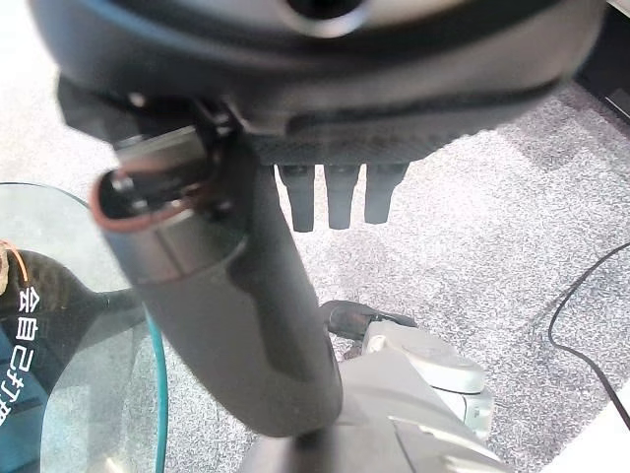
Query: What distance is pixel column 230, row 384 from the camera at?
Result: Close to 76 millimeters.
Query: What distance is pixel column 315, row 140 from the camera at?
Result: Close to 62 millimeters.
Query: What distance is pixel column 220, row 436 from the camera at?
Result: Close to 615 millimeters.
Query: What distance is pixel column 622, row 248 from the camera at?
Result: Close to 550 millimeters.
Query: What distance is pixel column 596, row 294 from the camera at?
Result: Close to 545 millimeters.
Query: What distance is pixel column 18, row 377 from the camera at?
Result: Close to 316 millimeters.
